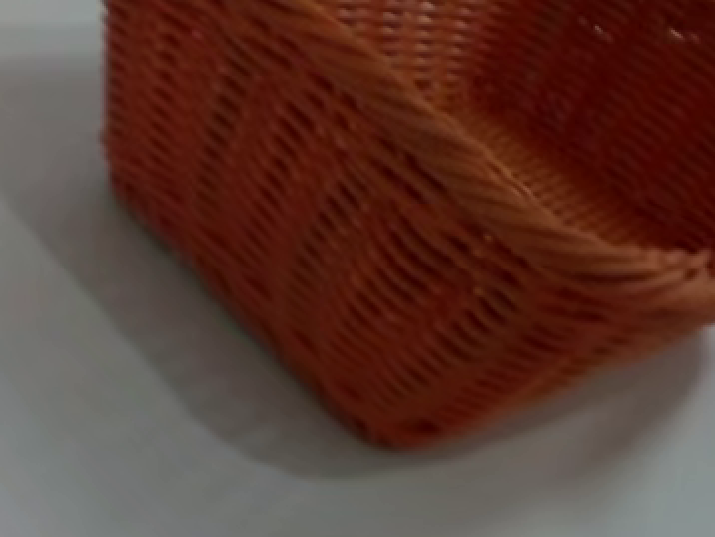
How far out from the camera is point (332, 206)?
283mm

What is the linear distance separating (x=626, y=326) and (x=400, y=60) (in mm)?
233

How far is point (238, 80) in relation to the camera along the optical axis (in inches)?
11.60

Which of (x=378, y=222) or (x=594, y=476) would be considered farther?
(x=594, y=476)

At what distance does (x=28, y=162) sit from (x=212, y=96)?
0.079m

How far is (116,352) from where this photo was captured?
0.304 meters

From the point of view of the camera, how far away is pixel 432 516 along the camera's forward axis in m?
0.310

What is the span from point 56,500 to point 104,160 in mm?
143

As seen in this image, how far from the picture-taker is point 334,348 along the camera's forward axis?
0.303 m

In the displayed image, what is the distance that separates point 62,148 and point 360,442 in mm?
131

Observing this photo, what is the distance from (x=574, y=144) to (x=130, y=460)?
0.295 meters

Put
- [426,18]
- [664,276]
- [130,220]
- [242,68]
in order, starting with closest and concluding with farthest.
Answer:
[664,276], [242,68], [130,220], [426,18]

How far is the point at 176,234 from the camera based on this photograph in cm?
33.8

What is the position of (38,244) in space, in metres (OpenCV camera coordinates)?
(-0.086, -0.006, 0.325)

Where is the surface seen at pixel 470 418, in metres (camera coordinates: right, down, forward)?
(0.028, 0.037, 0.303)

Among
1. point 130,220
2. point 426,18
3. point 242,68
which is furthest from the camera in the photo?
point 426,18

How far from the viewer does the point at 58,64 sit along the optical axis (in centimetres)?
40.8

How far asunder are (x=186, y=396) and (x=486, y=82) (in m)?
0.262

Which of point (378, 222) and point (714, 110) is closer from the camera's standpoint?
point (378, 222)

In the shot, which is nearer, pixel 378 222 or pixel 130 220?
pixel 378 222

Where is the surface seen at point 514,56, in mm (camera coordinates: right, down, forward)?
(66, -89, 519)

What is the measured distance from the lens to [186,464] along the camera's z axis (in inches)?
11.17

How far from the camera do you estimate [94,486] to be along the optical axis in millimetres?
265
